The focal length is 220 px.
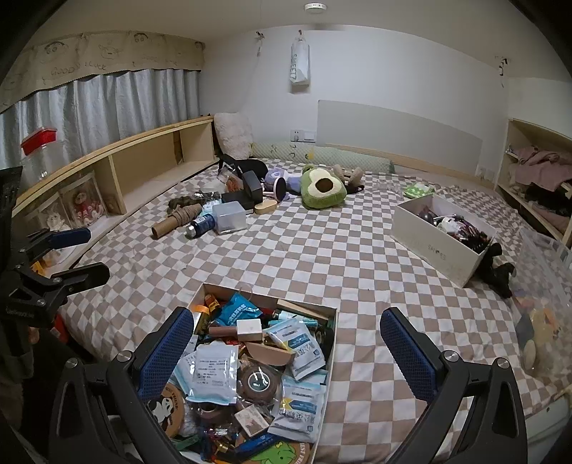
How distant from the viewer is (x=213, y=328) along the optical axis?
319 mm

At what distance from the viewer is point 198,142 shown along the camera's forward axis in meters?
1.17

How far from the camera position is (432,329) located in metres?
0.37

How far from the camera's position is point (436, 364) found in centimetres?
6.0

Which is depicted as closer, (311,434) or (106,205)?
(311,434)

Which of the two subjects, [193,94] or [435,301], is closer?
[435,301]

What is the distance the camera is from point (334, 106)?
46.19 inches

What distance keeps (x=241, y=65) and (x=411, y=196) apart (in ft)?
4.53

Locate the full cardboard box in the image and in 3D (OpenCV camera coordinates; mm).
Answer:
[330,342], at (69, 159, 331)

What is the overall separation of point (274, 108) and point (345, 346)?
1.45 meters

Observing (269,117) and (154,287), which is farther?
(269,117)

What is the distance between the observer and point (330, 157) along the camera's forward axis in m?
1.26

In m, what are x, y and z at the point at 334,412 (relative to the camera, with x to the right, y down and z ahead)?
(0.070, 0.254, 0.261)

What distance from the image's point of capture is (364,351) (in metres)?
0.35

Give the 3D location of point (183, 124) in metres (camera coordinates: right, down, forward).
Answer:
(-0.515, -0.599, 0.882)

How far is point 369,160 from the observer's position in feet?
3.98

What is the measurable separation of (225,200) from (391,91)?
3.913 feet

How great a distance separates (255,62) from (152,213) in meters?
1.20
